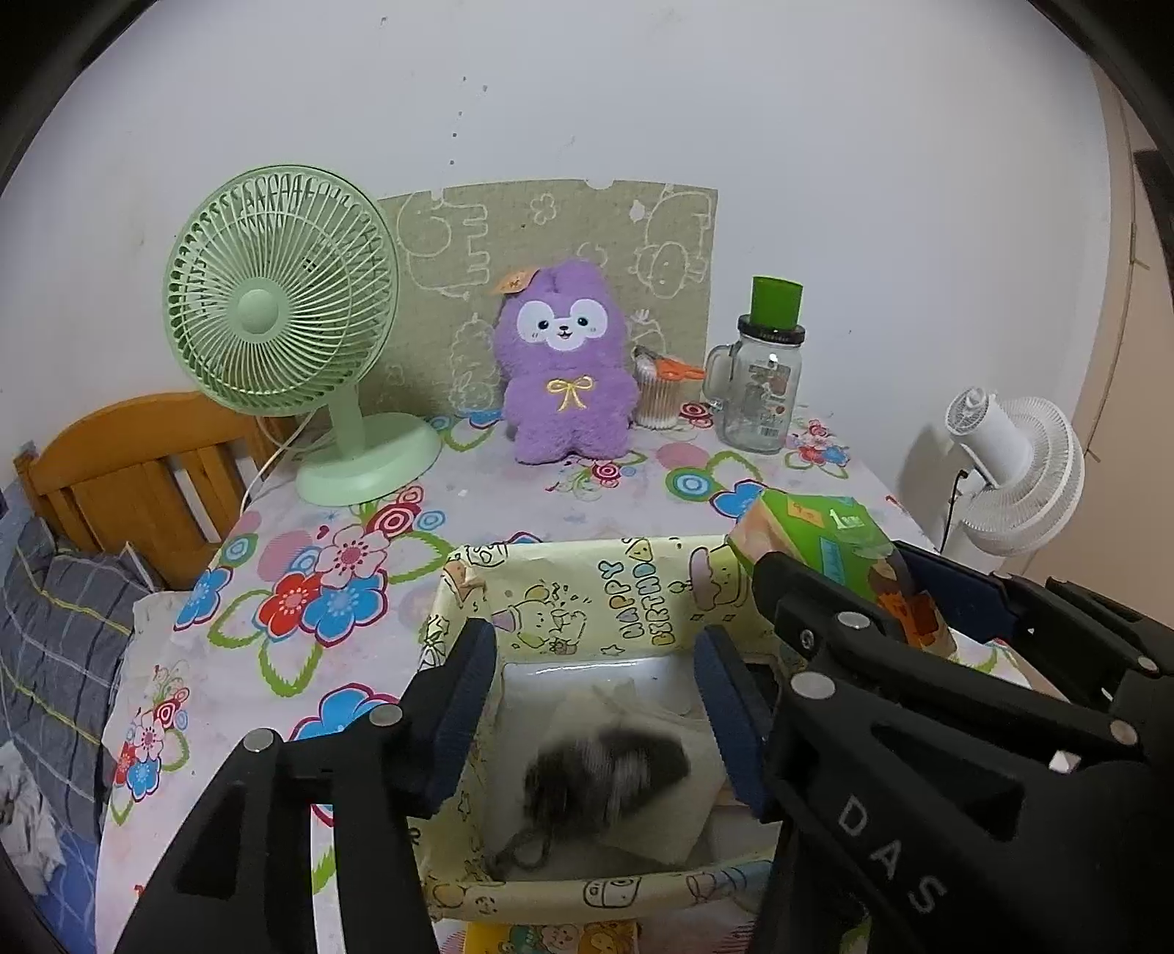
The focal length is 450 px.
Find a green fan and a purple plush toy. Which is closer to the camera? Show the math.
Green fan: at (283, 294), depth ≈ 24.0 cm
Purple plush toy: at (562, 364), depth ≈ 41.8 cm
Depths: 24.0 < 41.8
Answer: green fan
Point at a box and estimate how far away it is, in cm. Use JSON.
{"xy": [558, 588], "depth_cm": 21.7}
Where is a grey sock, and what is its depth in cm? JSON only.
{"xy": [606, 771], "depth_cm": 19.3}
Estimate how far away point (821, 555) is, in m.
0.11
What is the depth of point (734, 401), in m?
0.45
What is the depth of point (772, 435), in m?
0.45
